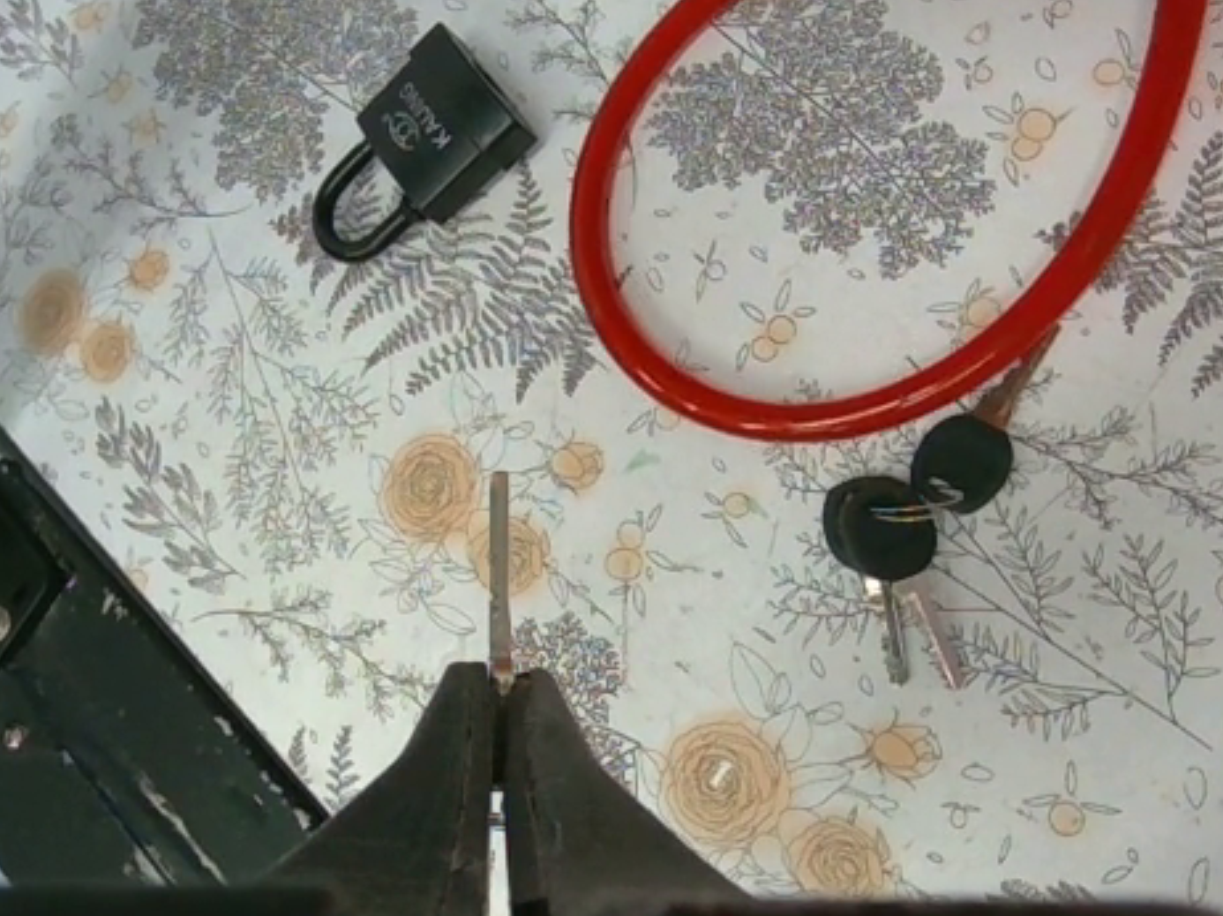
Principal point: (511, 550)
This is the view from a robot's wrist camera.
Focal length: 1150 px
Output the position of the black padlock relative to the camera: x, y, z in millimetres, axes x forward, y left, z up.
[404, 25, 150]

